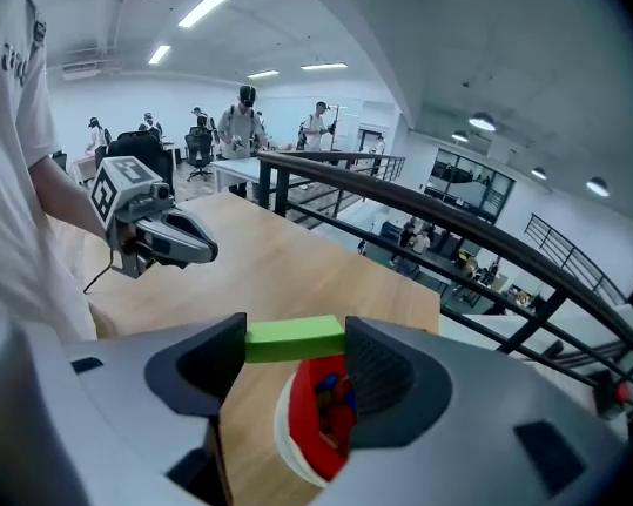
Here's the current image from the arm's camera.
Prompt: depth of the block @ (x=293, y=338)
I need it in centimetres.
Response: 9.3 centimetres

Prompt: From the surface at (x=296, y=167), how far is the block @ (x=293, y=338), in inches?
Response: 31.5 inches

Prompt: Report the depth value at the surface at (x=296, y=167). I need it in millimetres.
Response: 756 millimetres

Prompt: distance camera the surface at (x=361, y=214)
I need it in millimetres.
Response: 2745 millimetres

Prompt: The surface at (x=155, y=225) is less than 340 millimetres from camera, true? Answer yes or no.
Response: yes

